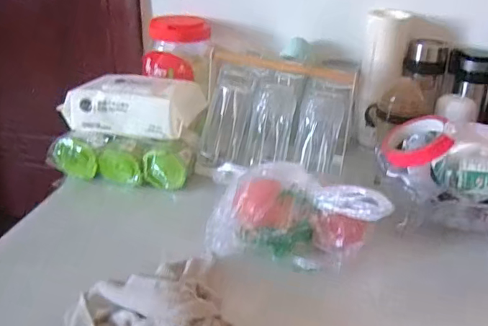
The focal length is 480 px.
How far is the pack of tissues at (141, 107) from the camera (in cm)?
78.8
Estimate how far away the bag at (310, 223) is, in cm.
60.1
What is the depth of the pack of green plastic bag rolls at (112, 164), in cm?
76.7
